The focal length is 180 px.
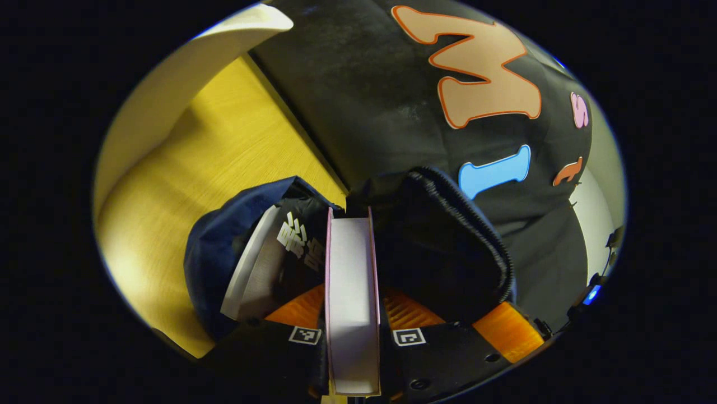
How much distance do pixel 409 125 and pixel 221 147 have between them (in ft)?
1.157

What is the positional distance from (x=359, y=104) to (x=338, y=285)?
0.342 m

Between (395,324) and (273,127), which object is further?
(273,127)

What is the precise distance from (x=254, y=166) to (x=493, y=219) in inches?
31.07

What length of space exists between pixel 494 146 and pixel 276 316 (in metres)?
0.545

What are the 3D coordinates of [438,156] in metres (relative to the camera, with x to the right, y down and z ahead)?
(0.200, -0.137, 0.401)

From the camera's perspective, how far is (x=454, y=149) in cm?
37.8

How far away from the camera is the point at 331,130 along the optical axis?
36.1cm

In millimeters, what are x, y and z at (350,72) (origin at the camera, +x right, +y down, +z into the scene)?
(-14, -275, 240)

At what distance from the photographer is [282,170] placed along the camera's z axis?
322 millimetres

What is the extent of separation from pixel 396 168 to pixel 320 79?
0.298 metres

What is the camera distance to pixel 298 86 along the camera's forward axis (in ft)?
0.887

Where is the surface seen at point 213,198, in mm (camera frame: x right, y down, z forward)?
(-191, -11, 179)

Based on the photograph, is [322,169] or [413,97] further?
[322,169]

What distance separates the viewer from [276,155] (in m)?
0.308

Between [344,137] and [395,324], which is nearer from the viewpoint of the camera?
[395,324]

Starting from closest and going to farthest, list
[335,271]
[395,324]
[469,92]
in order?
[395,324] → [335,271] → [469,92]

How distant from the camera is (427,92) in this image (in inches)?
10.26

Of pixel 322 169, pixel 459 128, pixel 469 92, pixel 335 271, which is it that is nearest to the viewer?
pixel 335 271

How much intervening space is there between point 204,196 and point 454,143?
1.619 feet

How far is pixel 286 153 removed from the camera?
1.097 ft

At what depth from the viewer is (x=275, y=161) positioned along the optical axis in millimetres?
305

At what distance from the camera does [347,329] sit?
8.2 centimetres
